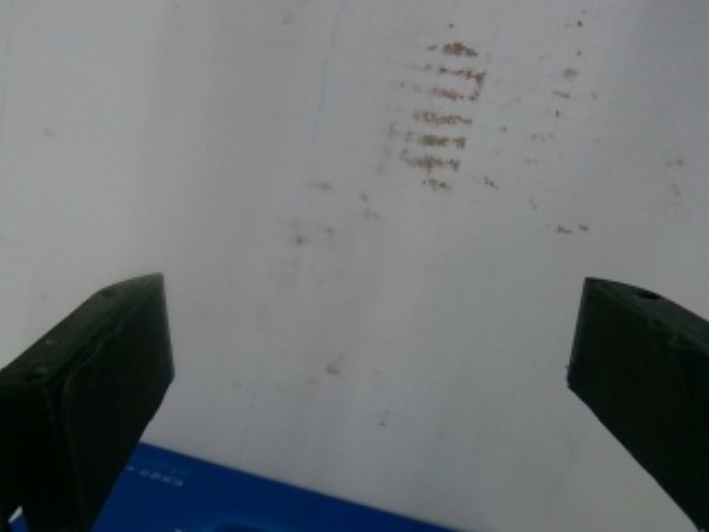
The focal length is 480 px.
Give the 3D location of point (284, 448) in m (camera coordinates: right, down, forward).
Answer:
(-0.042, 0.109, 0.284)

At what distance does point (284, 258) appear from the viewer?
264 millimetres

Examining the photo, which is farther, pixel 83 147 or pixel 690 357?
pixel 83 147

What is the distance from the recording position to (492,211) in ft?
0.830

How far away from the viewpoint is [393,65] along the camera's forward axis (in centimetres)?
24.4

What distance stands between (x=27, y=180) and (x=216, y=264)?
4.83 inches

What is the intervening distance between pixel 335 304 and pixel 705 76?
0.688 ft

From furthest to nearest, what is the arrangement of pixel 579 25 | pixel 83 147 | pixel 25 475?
pixel 83 147, pixel 579 25, pixel 25 475

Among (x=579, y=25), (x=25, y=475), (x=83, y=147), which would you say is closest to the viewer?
(x=25, y=475)

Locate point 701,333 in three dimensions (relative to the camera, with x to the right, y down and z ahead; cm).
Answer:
(4.8, 0.9, 7.0)

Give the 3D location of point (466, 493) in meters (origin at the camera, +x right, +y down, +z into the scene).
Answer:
(0.064, 0.131, 0.282)

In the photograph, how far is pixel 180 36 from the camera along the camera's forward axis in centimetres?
24.8

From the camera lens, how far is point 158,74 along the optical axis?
25.2cm

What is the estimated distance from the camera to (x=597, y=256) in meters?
0.254

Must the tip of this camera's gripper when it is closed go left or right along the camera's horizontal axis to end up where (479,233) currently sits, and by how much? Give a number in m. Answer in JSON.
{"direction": "right", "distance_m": 0.063}

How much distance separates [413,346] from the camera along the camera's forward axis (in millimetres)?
268

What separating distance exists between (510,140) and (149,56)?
19.4 centimetres

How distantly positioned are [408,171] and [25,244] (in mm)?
228

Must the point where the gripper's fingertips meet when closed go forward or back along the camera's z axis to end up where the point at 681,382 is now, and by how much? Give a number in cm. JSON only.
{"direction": "back", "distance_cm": 4.6}

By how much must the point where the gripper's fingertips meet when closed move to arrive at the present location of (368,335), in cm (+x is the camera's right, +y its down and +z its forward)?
(0.6, 3.1, 15.4)

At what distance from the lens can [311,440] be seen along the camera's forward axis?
282 mm

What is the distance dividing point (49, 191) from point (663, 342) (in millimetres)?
300

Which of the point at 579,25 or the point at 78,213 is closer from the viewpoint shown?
the point at 579,25

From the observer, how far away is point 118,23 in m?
0.249

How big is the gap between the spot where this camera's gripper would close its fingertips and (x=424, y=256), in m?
0.150

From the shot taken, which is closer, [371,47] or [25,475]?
[25,475]

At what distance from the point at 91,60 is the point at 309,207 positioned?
0.144m
